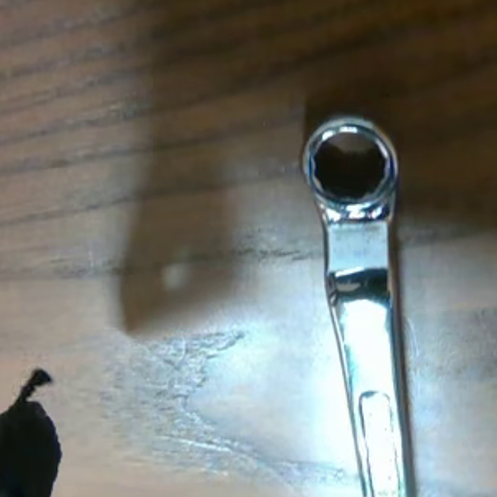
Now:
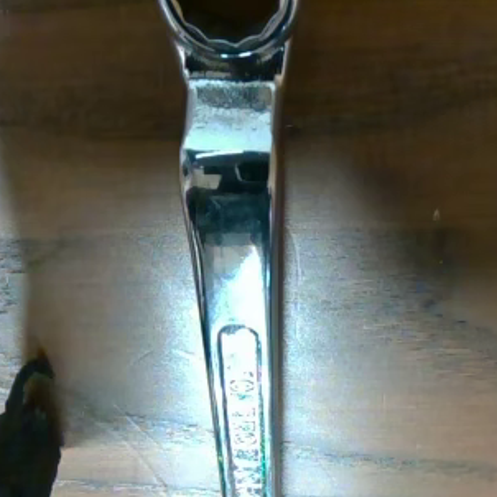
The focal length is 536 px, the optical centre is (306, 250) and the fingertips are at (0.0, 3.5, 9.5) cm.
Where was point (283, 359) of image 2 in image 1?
[410, 416]
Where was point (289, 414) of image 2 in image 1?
[419, 460]
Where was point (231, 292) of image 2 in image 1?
[366, 366]
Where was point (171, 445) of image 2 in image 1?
[325, 487]
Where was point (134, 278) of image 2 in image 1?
[294, 358]
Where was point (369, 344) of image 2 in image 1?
[479, 401]
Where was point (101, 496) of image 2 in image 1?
out of view
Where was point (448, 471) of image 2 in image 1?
out of view
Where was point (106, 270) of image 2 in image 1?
[274, 353]
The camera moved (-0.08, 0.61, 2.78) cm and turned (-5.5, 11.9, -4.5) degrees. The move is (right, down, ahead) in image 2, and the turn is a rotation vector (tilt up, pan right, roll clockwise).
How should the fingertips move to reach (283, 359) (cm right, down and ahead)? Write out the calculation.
In image 1: (410, 416)
Lens distortion: small
With the camera's turn undone = (410, 416) rotated by (5.5, -11.9, 4.5) degrees = (286, 362)
Parallax in x = 286 - 283 = 3 px, too small to triangulate
Depth ≈ 9.0 cm
Right of the camera = (x - centre x) × depth / focal length = (283 - 306) × 9.0 / 536 = -0.4 cm
Down from the camera = (y - centre y) × depth / focal length = (359 - 250) × 9.0 / 536 = 1.8 cm
Offset = (right, down, depth) - fingertips = (-0.4, 1.8, 9.0) - (0.0, 3.5, 9.5) = (-0.4, -1.7, -0.5) cm
Between the fingers? maybe
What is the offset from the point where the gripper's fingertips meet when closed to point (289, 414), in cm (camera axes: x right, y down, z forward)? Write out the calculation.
In image 1: (419, 460)
Lens distortion: small
With the camera's turn undone = (419, 460) rotated by (5.5, -11.9, 4.5) degrees = (290, 403)
Parallax in y = 403 - 414 = -11 px
Pixels from centre = 403 - 250 = 153 px
Depth = (focal length × move down - pixels from centre × move ahead) / parallax = (536 × 0.61 - 153 × 2.78) / (-11) = (326.96 - 425.34) / (-11) = -98.38 / (-11) = 8.9 cm
Right of the camera = (x - centre x) × depth / focal length = (289 - 306) × 8.9 / 536 = -0.3 cm
Down from the camera = (y - centre y) × depth / focal length = (414 - 250) × 8.9 / 536 = 2.7 cm
Offset = (right, down, depth) - fingertips = (-0.3, 2.7, 8.9) - (0.0, 3.5, 9.5) = (-0.3, -0.8, -0.6) cm
Between the fingers? yes
